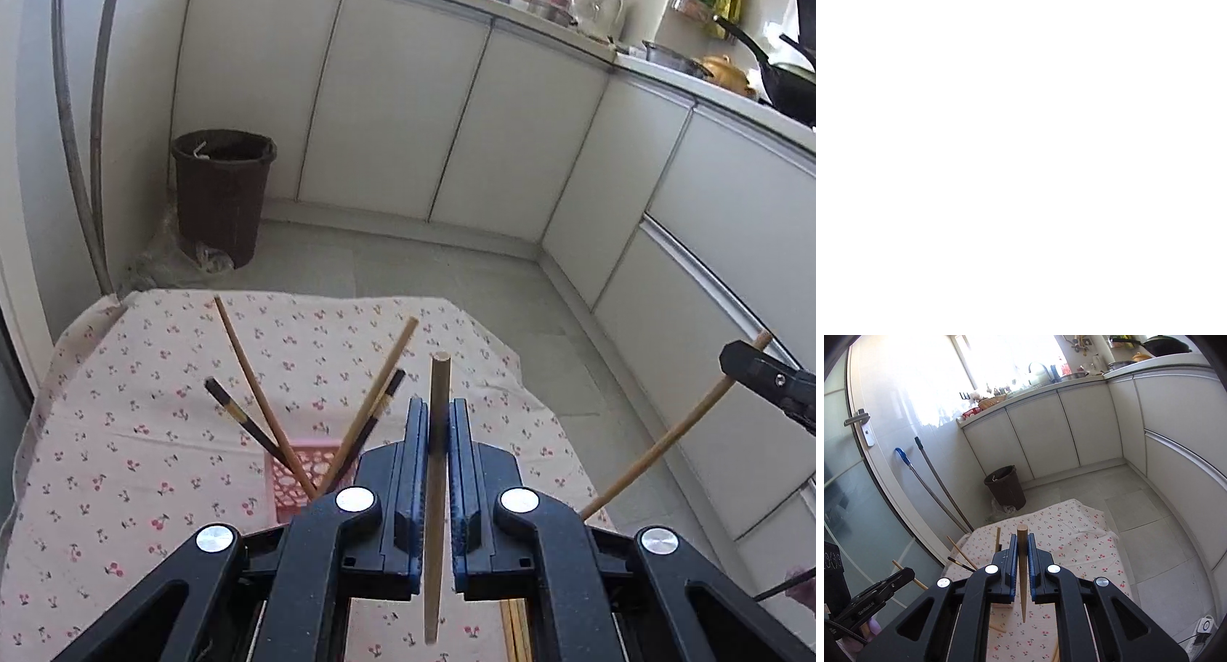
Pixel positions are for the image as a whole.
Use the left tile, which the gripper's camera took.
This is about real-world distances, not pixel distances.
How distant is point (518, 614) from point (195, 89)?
126.7 centimetres

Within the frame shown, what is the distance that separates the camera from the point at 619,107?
1052 mm

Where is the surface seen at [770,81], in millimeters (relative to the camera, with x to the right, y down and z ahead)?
(893, -610, 707)

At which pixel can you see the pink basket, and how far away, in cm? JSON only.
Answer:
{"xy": [303, 477], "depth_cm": 31.8}

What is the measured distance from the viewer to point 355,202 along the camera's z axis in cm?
126.6

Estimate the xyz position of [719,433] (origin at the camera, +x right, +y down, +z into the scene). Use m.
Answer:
(0.611, 0.216, 0.716)

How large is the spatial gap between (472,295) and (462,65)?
2.121ft

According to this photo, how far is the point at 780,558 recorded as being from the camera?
509mm

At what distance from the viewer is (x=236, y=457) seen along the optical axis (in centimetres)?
40.5

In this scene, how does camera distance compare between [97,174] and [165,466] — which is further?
[97,174]

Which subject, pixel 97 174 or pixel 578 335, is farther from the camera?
pixel 578 335

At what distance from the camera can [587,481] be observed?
48.4 cm

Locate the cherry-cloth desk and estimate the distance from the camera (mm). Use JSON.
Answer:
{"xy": [99, 483], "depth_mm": 329}

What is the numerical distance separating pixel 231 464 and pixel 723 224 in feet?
3.108

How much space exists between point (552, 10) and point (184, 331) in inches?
52.90

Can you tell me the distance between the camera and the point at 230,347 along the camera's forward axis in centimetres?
50.5

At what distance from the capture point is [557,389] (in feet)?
3.343

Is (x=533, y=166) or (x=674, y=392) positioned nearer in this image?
(x=674, y=392)

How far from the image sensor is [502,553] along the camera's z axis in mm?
72
